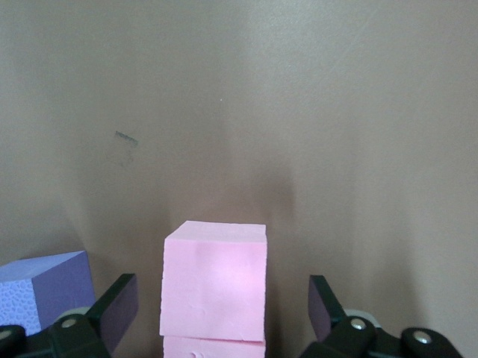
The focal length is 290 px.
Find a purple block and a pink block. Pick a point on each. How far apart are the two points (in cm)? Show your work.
Purple block: at (44, 291), depth ≈ 18.2 cm
Pink block: at (214, 288), depth ≈ 16.9 cm
Offset across the image ≈ 11.0 cm
Depth offset = 18.2 - 16.9 = 1.3 cm
Distance = sqrt(offset across the image^2 + depth offset^2) = sqrt(11.0^2 + 1.3^2) = 11.1 cm
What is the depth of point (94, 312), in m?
0.115
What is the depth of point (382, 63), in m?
0.219
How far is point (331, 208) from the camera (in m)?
0.224
